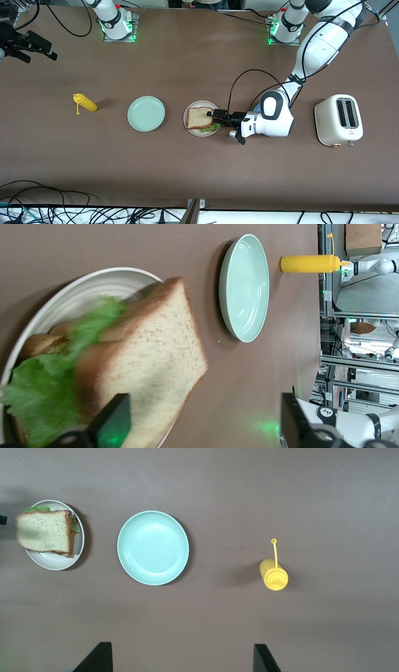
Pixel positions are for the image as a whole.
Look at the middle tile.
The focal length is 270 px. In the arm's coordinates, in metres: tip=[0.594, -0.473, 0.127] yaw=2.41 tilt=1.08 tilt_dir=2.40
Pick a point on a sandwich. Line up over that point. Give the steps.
Sandwich: pixel (131, 365)
Where the gripper would land: (132, 381)
Offset right in the image ≈ 0.000 m
Offset up in the image ≈ 0.012 m
Image right, in the arm's axes = (cos(yaw), sin(yaw)) = (cos(2.41), sin(2.41)) = (-0.744, 0.668)
Image up, in the arm's axes = (-sin(yaw), cos(yaw)) = (-0.668, -0.744)
Move = offset right × image right + offset up × image up = 0.000 × (-0.744, 0.668) + 0.012 × (-0.668, -0.744) = (-0.008, -0.009) m
Target = tip + move = (0.594, -0.473) + (-0.008, -0.009) = (0.586, -0.482) m
Length of the move = √((-0.008)² + (-0.009)²) = 0.012 m
Lined up before the move (within 0.02 m)? 0.012 < 0.02, so yes
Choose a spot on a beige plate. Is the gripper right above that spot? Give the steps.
Beige plate: pixel (75, 285)
Where the gripper would land: (132, 381)
Offset right in the image ≈ -0.004 m
Offset up in the image ≈ 0.070 m
Image right, in the arm's axes = (cos(yaw), sin(yaw)) = (cos(2.41), sin(2.41)) = (-0.744, 0.668)
Image up, in the arm's axes = (-sin(yaw), cos(yaw)) = (-0.668, -0.744)
Move = offset right × image right + offset up × image up = -0.004 × (-0.744, 0.668) + 0.070 × (-0.668, -0.744) = (-0.044, -0.055) m
Target = tip + move = (0.594, -0.473) + (-0.044, -0.055) = (0.550, -0.528) m
Length of the move = √((-0.044)² + (-0.055)²) = 0.070 m
Lined up (within 0.02 m)? 0.070 ≥ 0.02, so no
